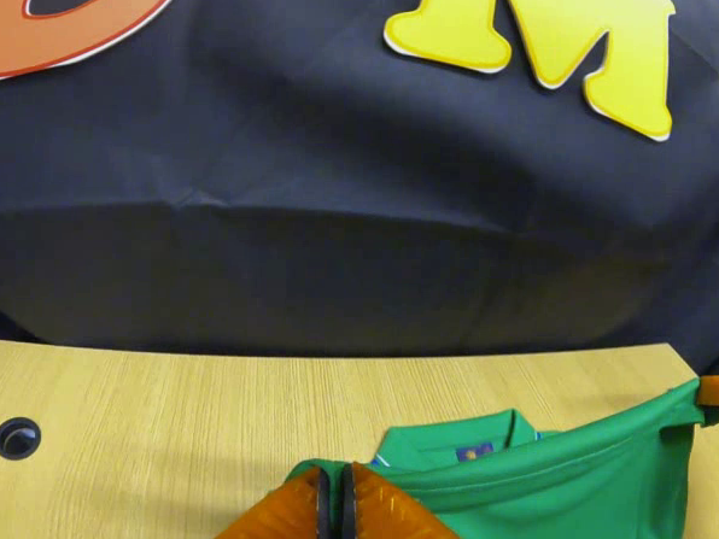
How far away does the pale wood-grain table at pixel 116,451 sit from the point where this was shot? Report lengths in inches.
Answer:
Around 9.3 inches
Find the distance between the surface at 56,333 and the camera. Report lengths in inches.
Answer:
Around 12.7 inches
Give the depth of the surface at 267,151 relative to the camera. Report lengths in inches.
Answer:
Around 11.2 inches
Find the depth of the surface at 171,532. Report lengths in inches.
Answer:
Around 7.2 inches
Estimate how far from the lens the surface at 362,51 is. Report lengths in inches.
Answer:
Around 10.2 inches
